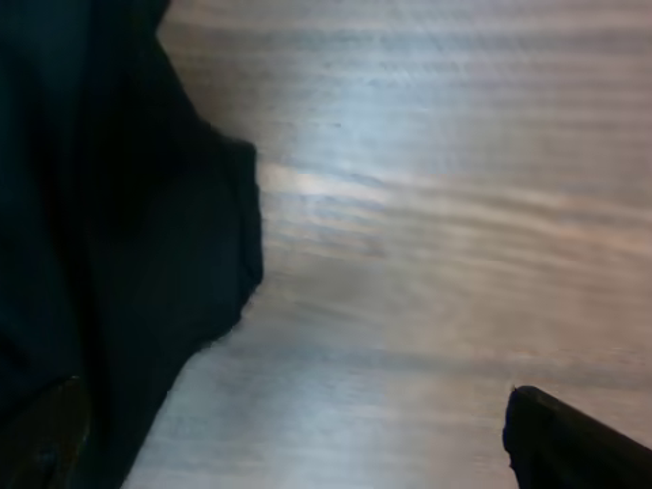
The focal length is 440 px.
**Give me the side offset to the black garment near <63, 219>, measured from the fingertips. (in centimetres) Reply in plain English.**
The sideways correction needed to align the end effector with the black garment near <63, 219> is 7.9 cm to the left.

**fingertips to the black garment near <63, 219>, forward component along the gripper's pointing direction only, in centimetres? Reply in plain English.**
Projected onto the approach axis, the distance from the fingertips to the black garment near <63, 219> comes to 6.6 cm.

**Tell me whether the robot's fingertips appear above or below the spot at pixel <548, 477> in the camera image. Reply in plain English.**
The robot's fingertips appear above the spot at pixel <548, 477> in the camera image.

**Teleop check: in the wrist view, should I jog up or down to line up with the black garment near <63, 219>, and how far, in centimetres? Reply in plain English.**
The up/down move of the end effector in its own frame that lines it up with the black garment near <63, 219> is 1.5 cm up.

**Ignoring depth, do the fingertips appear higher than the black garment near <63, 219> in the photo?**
No.

